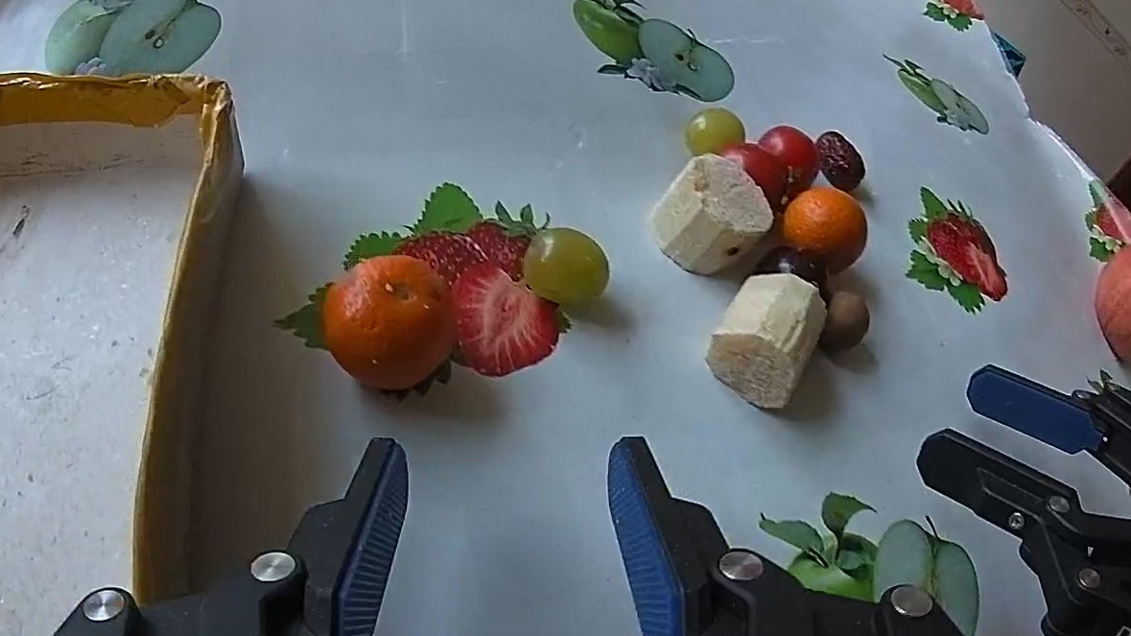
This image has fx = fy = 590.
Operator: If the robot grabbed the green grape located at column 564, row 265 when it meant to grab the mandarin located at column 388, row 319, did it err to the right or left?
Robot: Right
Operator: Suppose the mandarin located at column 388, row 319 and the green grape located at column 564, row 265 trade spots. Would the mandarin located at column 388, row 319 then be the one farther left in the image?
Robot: No
